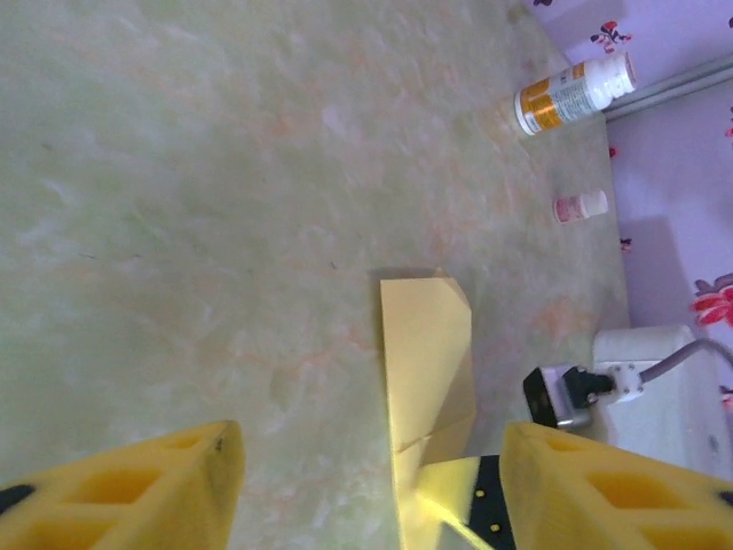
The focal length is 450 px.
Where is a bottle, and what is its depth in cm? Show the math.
Pixel: (574, 94)
Endpoints: (566, 70), (584, 116)
Apparent size = sqrt((584 - 566)^2 + (116 - 70)^2) = 49 px
Real size ≈ 4.8 cm
Depth = focal length * real size / apparent size = 450 * 4.8 / 49 = 44.1 cm
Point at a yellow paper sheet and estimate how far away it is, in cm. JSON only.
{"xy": [426, 312], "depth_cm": 30.5}
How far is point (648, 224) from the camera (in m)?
0.75
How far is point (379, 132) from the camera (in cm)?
29.8
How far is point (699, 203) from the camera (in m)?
0.70
